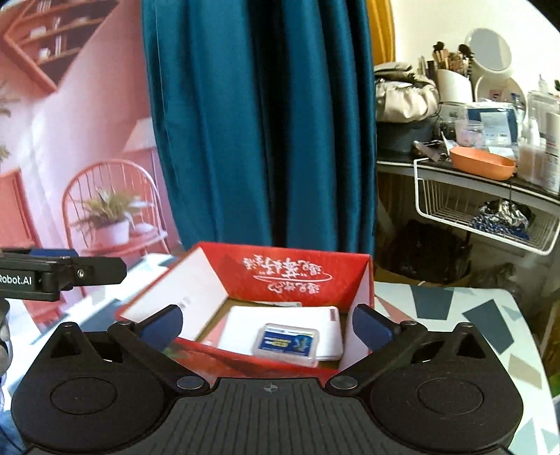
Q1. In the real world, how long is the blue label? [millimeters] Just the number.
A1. 64

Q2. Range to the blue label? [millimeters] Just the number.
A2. 327

